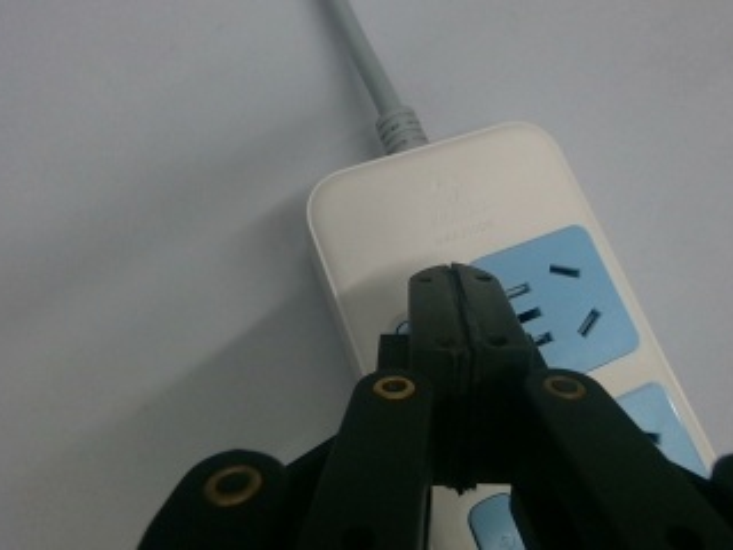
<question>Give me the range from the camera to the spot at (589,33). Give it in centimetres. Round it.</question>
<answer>Around 18 centimetres.</answer>
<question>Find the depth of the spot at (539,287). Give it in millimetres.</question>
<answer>Around 119 millimetres.</answer>
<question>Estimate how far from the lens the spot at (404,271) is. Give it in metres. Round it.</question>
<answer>Around 0.12 metres.</answer>
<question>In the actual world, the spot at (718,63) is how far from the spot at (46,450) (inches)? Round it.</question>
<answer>Around 10 inches.</answer>
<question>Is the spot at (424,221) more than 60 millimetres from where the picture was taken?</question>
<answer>Yes.</answer>
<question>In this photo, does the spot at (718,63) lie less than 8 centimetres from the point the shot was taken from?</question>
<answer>No.</answer>
